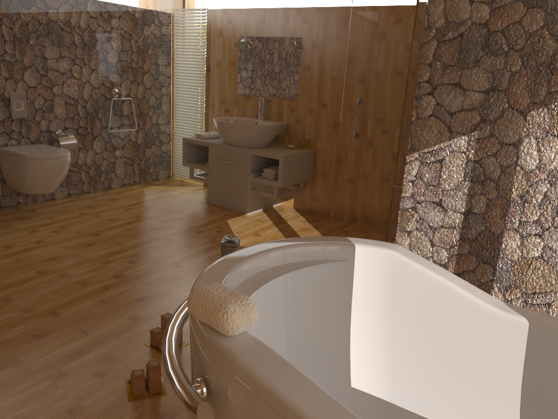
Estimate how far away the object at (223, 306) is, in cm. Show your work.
Edges: (193, 289), (253, 325)
Real size ≈ 15.1 cm
Size in the image = sqrt((253 - 193)^2 + (325 - 289)^2) = 70 px
Focal length ≈ 480 px
Depth = focal length * real size / size in the image = 480 * 15.1 / 70 = 103.5 cm
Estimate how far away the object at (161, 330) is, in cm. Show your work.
Edges: (162, 314), (183, 347)
Real size ≈ 17.6 cm
Size in the image = sqrt((183 - 162)^2 + (347 - 314)^2) = 39 px
Depth = focal length * real size / size in the image = 480 * 17.6 / 39 = 216.6 cm
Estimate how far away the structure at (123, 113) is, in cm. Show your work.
Edges: (116, 88), (116, 132)
Real size ≈ 41.5 cm
Size in the image = 132 - 88 = 44 px
Depth = focal length * real size / size in the image = 480 * 41.5 / 44 = 452.7 cm
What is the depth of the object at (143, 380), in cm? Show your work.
Edges: (126, 384), (162, 377)
Real size ≈ 14.4 cm
Size in the image = sqrt((162 - 126)^2 + (384 - 377)^2) = 37 px
Depth = focal length * real size / size in the image = 480 * 14.4 / 37 = 186.8 cm
